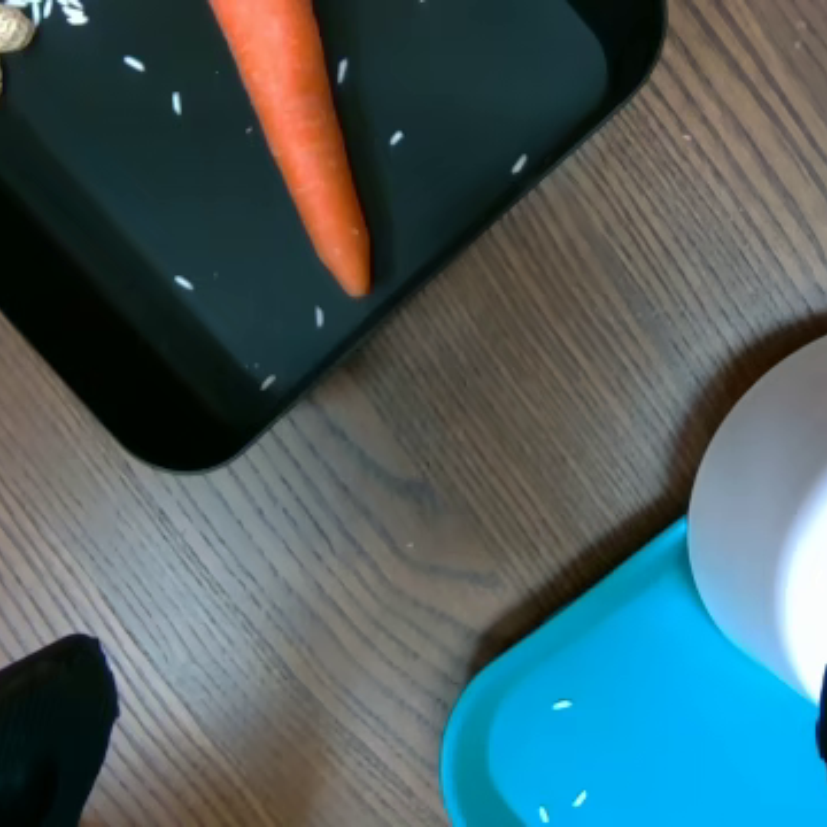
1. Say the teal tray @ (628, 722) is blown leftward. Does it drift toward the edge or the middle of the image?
The middle.
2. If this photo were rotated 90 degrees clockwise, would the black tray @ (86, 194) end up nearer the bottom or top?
Top.
